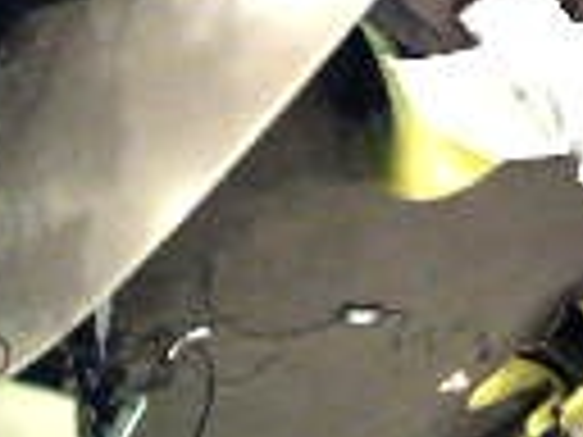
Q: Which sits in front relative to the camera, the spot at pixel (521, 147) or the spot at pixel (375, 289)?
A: spot at pixel (521, 147)
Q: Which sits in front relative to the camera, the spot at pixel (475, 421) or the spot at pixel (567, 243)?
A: spot at pixel (567, 243)
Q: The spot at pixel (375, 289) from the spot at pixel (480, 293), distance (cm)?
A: 65
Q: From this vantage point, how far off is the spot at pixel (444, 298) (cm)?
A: 145
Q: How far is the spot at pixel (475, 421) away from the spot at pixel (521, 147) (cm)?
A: 288
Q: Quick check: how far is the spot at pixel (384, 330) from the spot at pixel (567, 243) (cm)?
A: 129
